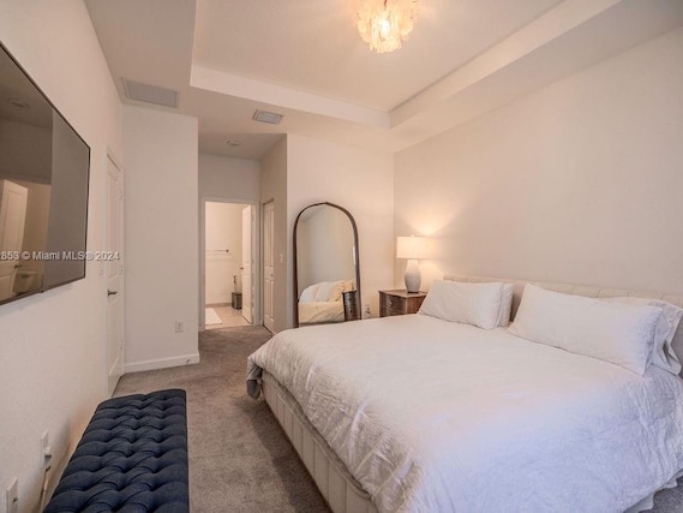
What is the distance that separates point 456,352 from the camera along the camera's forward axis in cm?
207

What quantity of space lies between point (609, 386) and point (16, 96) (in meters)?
2.56

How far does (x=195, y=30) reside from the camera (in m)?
2.48

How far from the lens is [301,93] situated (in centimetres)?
347

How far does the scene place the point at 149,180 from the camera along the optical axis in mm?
3485

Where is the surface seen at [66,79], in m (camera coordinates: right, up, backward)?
(-1.35, 0.87, -1.69)

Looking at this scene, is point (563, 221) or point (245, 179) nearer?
point (563, 221)

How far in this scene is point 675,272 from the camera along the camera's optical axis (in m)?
2.10

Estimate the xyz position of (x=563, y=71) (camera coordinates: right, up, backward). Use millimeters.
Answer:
(1719, 1428, -2602)

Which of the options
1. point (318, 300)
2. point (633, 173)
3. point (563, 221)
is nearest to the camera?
point (633, 173)

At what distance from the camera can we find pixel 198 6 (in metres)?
2.29

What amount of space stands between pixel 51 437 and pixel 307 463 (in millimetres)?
1184

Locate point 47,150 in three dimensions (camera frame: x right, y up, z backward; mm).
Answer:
(-1075, 387, -1266)

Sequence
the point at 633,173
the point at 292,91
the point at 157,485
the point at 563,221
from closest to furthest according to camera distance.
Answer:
the point at 157,485 < the point at 633,173 < the point at 563,221 < the point at 292,91

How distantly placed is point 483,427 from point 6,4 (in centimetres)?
214

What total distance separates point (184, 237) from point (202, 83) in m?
1.53

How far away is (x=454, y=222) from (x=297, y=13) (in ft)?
8.10

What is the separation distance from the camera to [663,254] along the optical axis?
2.15 m

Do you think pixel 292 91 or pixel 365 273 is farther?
pixel 365 273

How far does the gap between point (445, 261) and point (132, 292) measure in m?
3.33

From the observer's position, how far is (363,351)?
2.08m

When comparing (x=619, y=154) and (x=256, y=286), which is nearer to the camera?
(x=619, y=154)

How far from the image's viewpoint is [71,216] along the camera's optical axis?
1.62m
